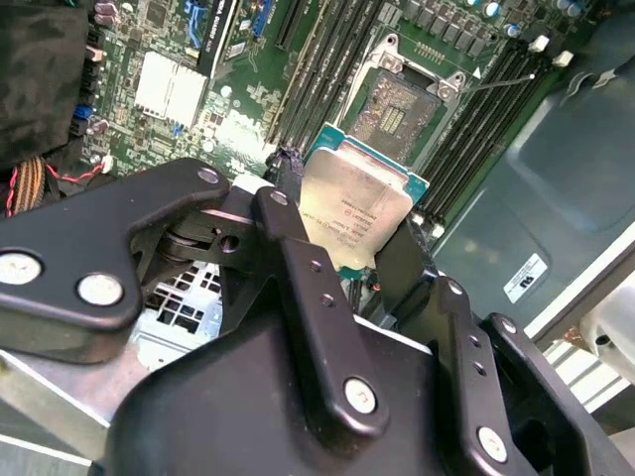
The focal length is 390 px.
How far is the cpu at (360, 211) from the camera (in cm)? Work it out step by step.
Actual size ≈ 4.2 cm
Opposite edges: (302, 175), (394, 232)
Size in pixels = √((394 − 302)² + (232 − 175)²) = 108 px
Distance from the camera = focal length × actual size ÷ size in pixels = 390 × 4.2 ÷ 108 = 15.2 cm
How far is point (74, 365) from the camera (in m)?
0.061
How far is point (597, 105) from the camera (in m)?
0.239
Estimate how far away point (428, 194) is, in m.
0.323
